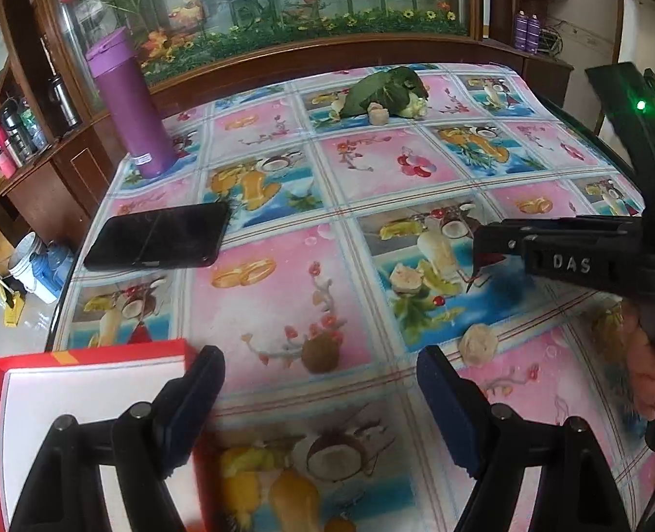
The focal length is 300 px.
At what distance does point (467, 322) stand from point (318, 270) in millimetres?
117

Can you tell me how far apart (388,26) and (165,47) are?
932 mm

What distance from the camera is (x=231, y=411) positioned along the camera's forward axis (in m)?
0.17

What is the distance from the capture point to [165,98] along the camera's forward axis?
942 mm

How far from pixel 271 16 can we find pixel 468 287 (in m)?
1.27

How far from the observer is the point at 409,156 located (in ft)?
1.03

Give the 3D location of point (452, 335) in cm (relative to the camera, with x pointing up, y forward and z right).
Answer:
(-4.6, 18.5, 8.4)

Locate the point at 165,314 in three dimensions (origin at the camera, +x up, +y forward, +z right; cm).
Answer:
(-3.9, 21.8, -13.3)

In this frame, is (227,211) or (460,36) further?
(460,36)

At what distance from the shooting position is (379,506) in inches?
4.88

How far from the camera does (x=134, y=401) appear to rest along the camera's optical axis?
0.16 meters

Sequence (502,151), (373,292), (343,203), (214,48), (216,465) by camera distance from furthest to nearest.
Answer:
(214,48)
(502,151)
(343,203)
(373,292)
(216,465)

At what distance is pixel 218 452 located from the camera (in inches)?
5.92

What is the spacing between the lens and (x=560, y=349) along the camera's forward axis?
0.16 metres

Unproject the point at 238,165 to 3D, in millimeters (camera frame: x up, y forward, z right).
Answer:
(123, 340, -108)

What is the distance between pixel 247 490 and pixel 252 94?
21.09 inches

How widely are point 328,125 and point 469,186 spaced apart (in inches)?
8.31

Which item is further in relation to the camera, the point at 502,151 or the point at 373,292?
the point at 502,151

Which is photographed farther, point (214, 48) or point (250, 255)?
point (214, 48)

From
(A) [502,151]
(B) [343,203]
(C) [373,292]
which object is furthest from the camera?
(A) [502,151]

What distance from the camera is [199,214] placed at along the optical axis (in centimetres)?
27.3

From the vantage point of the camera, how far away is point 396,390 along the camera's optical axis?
168mm

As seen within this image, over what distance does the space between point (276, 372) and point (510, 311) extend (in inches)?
6.74
